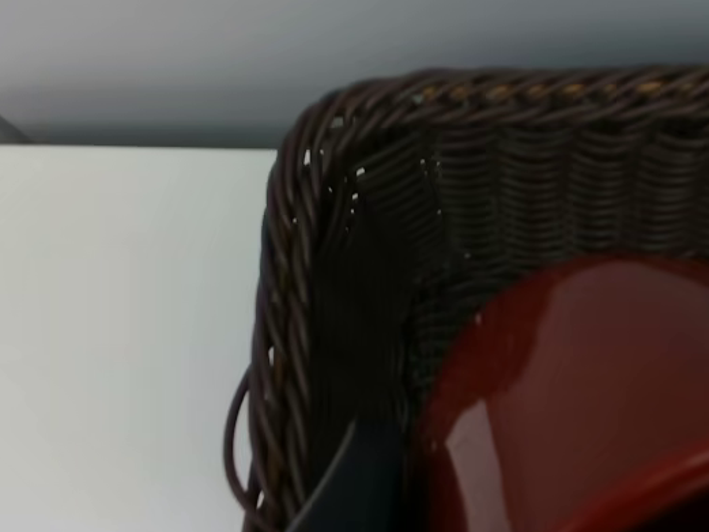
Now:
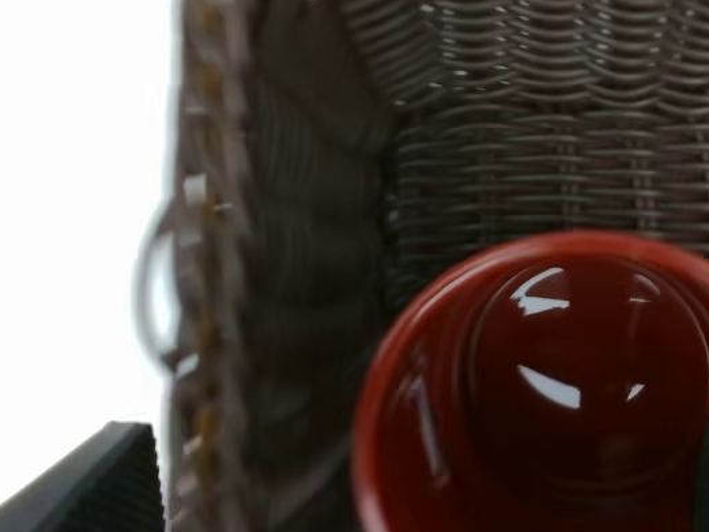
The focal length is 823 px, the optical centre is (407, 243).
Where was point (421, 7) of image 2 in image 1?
[436, 211]
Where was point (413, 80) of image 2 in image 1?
[430, 263]
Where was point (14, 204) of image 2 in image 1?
[111, 375]
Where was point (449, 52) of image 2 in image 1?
[457, 241]
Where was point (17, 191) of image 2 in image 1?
[114, 364]
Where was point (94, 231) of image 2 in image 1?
[176, 395]
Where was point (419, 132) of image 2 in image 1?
[436, 303]
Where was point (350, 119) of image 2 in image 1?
[382, 296]
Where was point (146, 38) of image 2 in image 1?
[219, 239]
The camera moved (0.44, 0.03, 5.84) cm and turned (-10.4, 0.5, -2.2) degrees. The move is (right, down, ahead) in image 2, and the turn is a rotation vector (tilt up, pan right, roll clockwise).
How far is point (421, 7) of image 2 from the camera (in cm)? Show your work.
In image 1: (436, 211)
Lens distortion: small
With the camera's turn undone = (436, 211) rotated by (10.4, -0.5, 2.2) degrees = (434, 60)
Parallax in y = 60 − 7 = 53 px
Pixels from centre = 60 − 243 = -183 px
Depth = (focal length × move down − pixels from centre × move ahead) / parallax = (823 × 0.03 − (-183) × 5.84) / 53 = (24.69 − (-1068.72)) / 53 = 1093.41 / 53 = 20.6 cm
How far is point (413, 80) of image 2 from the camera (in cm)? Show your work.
In image 1: (430, 263)
Lens distortion: small
With the camera's turn undone = (430, 263) rotated by (10.4, -0.5, 2.2) degrees = (425, 113)
Parallax in y = 113 − 80 = 33 px
Pixels from centre = 113 − 243 = -130 px
Depth = (focal length × move down − pixels from centre × move ahead) / parallax = (823 × 0.03 − (-130) × 5.84) / 33 = (24.69 − (-759.2)) / 33 = 783.89 / 33 = 23.8 cm
